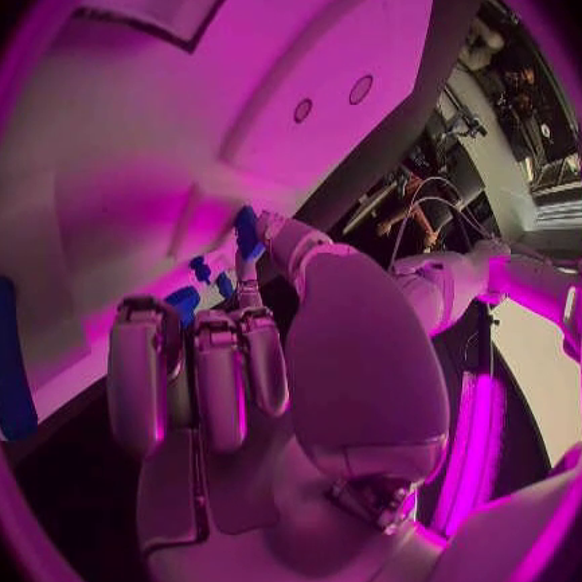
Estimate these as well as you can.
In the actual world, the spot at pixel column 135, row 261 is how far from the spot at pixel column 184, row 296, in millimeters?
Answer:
~80 millimeters
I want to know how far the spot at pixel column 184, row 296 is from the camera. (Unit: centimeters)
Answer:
~16.1 centimeters
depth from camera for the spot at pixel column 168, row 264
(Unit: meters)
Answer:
~0.115 meters
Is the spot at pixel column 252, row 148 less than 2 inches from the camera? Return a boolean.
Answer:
false
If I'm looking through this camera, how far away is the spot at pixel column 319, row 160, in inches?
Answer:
~5.8 inches
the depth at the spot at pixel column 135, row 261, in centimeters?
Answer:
~8.4 centimeters
